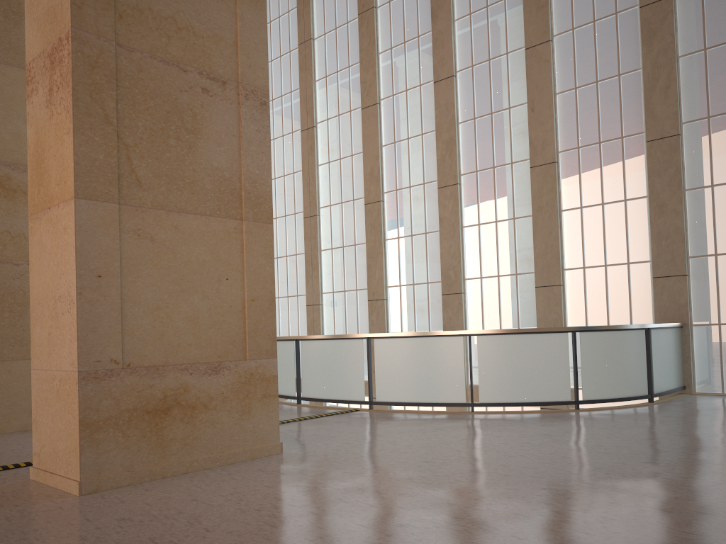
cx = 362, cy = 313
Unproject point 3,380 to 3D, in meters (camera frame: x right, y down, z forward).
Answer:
(-7.34, 1.38, 12.79)

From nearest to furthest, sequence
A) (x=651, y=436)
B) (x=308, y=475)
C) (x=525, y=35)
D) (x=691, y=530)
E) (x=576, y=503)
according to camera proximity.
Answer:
(x=691, y=530) < (x=576, y=503) < (x=308, y=475) < (x=651, y=436) < (x=525, y=35)

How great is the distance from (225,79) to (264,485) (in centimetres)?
580

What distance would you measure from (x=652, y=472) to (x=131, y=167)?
749 cm

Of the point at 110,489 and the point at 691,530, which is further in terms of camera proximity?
the point at 110,489

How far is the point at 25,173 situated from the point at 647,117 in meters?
14.9

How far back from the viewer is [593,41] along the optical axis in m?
17.2

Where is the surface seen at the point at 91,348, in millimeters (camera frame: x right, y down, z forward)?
(-3260, 430, 7541)

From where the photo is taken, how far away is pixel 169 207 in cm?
843

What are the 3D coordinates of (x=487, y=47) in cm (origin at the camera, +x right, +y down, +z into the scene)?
(386, -826, 1946)

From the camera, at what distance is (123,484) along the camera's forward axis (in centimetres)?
772

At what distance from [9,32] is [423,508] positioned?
13.2m

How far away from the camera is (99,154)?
7723 millimetres

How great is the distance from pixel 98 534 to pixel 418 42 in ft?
64.1

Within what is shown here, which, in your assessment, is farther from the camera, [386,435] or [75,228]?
[386,435]

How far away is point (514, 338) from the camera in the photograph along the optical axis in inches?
523

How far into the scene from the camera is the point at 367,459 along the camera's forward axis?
8.89 metres

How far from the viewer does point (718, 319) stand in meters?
15.1

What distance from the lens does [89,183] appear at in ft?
25.0

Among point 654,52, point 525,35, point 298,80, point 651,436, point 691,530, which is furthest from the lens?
point 298,80

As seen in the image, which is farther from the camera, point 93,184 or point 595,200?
point 595,200

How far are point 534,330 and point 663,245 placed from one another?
520cm

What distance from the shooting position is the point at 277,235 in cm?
2635
